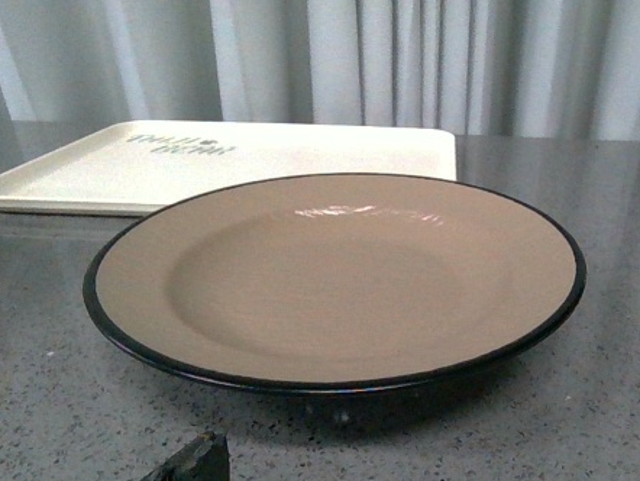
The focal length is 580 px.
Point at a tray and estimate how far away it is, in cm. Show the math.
Position in the image: (133, 168)
Edges: (16, 167), (455, 167)
Size in the image = 455 - 16 = 439 px
Real size ≈ 38.7 cm
Distance = focal length · real size / size in the image = 580 · 38.7 / 439 = 51.1 cm
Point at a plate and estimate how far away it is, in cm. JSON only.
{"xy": [317, 284], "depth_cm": 30.8}
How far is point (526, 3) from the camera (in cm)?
63.5
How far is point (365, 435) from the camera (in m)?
0.232
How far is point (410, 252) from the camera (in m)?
0.331
